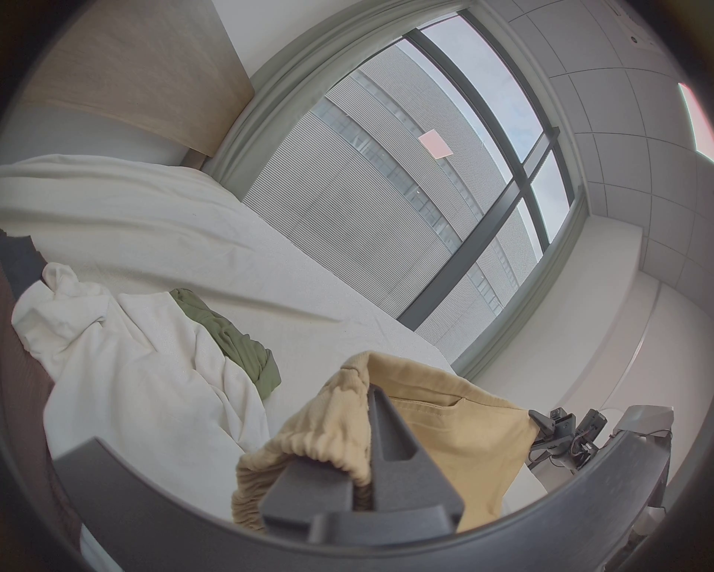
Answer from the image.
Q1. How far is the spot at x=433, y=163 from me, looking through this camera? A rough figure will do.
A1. about 43 in

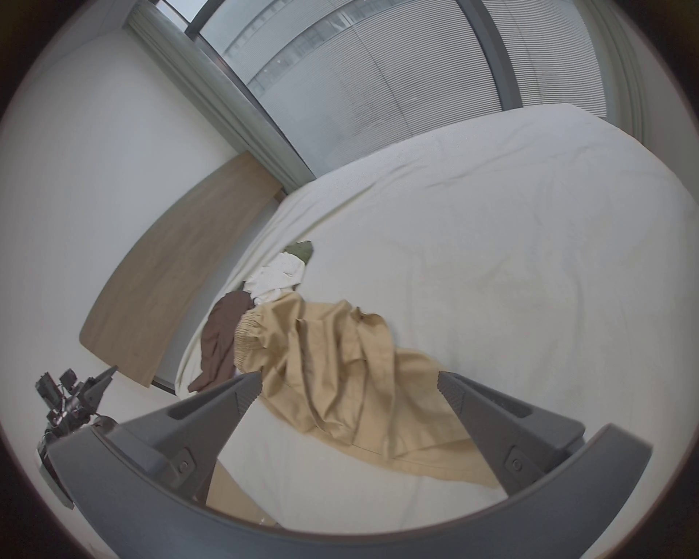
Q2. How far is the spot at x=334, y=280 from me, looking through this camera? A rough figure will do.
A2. about 17 in

